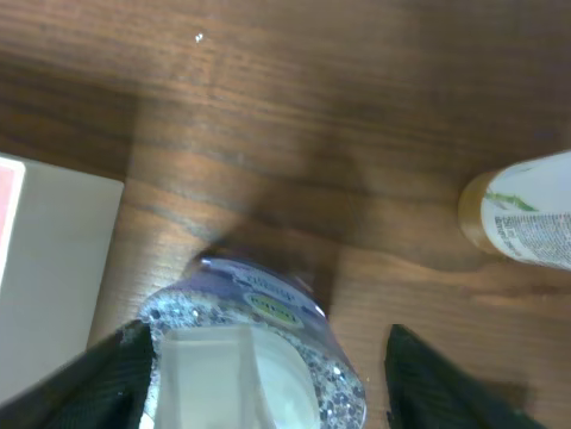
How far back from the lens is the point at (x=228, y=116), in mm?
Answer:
215 mm, roughly.
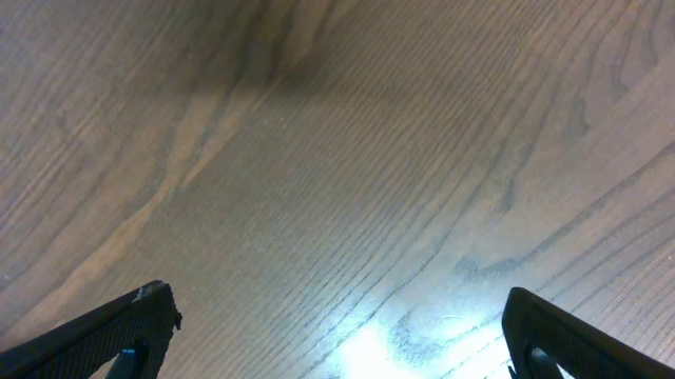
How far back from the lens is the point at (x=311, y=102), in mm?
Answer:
242 mm, roughly.
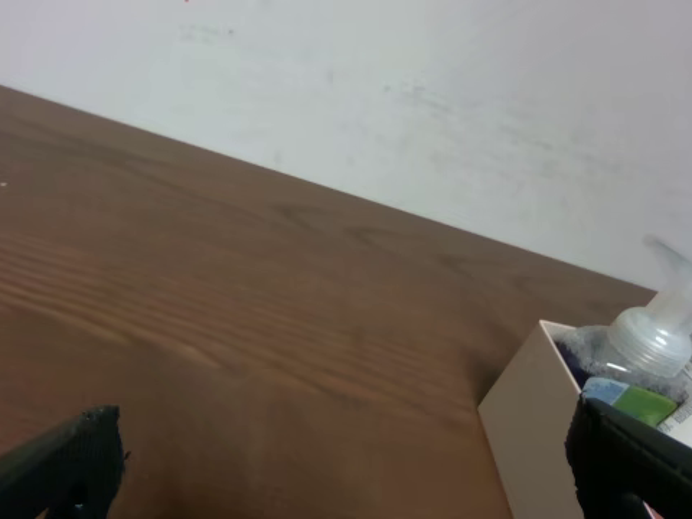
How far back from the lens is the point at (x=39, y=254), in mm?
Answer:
347 mm, roughly.
